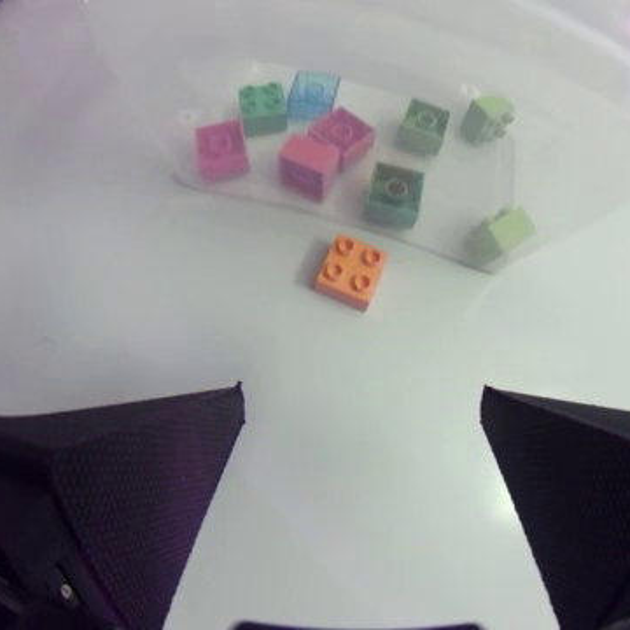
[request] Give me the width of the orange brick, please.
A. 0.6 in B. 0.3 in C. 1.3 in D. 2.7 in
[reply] C. 1.3 in
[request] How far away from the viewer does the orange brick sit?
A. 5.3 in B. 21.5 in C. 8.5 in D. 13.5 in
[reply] C. 8.5 in
